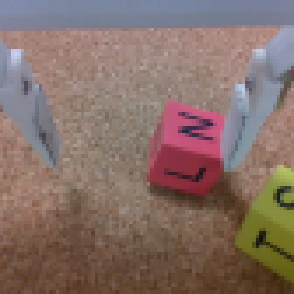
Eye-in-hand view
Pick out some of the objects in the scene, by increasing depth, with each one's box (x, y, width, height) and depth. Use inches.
1. yellow letter block: [234, 164, 60, 120]; 6.5 in
2. red letter block: [147, 102, 77, 94]; 7.1 in

